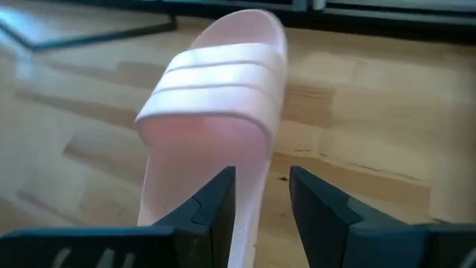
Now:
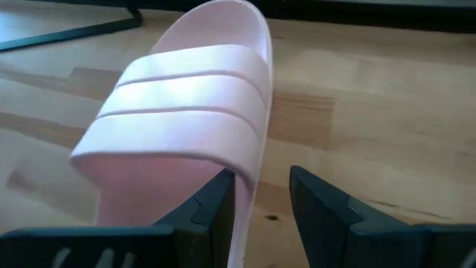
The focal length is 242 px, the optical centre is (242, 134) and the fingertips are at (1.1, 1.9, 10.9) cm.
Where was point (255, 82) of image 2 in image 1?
[274, 70]
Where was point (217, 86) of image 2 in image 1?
[246, 71]
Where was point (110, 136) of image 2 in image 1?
[168, 102]
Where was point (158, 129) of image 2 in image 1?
[204, 98]
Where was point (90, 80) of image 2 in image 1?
[134, 72]
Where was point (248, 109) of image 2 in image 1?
[269, 88]
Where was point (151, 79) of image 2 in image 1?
[194, 66]
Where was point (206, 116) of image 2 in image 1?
[239, 90]
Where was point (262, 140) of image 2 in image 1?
[279, 111]
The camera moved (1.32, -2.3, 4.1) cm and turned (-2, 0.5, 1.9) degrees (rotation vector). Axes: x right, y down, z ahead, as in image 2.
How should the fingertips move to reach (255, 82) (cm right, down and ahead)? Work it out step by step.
In image 1: (274, 70)
Lens distortion: small
Without the rotation = (274, 70) rotated by (2, -0.5, -1.9) degrees = (270, 60)
Parallax in y = 60 − 82 = -22 px
Pixels from centre = 60 − 134 = -74 px
Depth = (focal length × move down − pixels from centre × move ahead) / parallax = (242 × (-2.3) − (-74) × 4.1) / (-22) = (-556.6 − (-303.4)) / (-22) = -253.2 / (-22) = 11.5 cm
Right of the camera = (x − centre x) × depth / focal length = (255 − 242) × 11.5 / 242 = 0.6 cm
Down from the camera = (y − centre y) × depth / focal length = (82 − 134) × 11.5 / 242 = -2.5 cm
Offset = (right, down, depth) − fingertips = (0.6, -2.5, 11.5) − (1.1, 1.9, 10.9) = (-0.5, -4.4, 0.6) cm
Between the fingers? no
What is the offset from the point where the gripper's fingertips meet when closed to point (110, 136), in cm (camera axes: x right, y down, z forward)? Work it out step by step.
In image 1: (168, 102)
Lens distortion: small
Without the rotation = (168, 102) rotated by (2, -0.5, -1.9) degrees = (164, 96)
Parallax in x = 164 − 110 = 54 px
Pixels from centre = 164 − 242 = -78 px
Depth = (focal length × move right − pixels from centre × move ahead) / parallax = (242 × 1.32 − (-78) × 4.1) / 54 = (319.44 − (-319.8)) / 54 = 639.24 / 54 = 11.8 cm
Right of the camera = (x − centre x) × depth / focal length = (110 − 242) × 11.8 / 242 = -6.4 cm
Down from the camera = (y − centre y) × depth / focal length = (136 − 134) × 11.8 / 242 = 0.1 cm
Offset = (right, down, depth) − fingertips = (-6.4, 0.1, 11.8) − (1.1, 1.9, 10.9) = (-7.5, -1.8, 0.9) cm
Between the fingers? no
